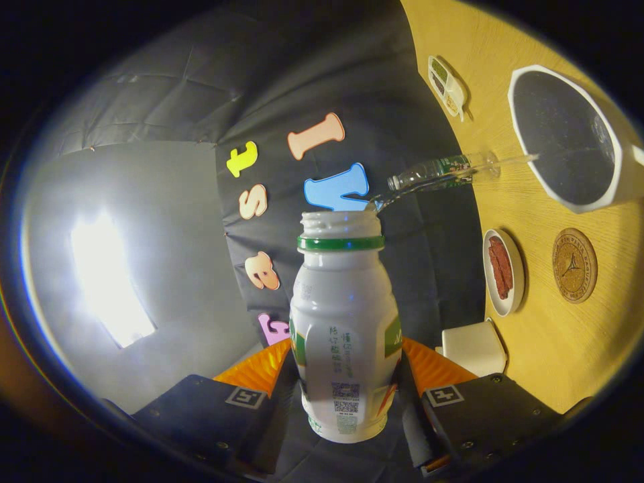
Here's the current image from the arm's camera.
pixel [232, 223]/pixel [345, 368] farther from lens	Pixel [232, 223].
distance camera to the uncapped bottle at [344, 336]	3.1 inches.
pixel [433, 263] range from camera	28.0 inches.
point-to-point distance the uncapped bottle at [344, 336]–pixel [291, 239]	36.9 inches.
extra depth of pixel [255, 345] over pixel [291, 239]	31.0 inches.
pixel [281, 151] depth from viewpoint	35.5 inches.
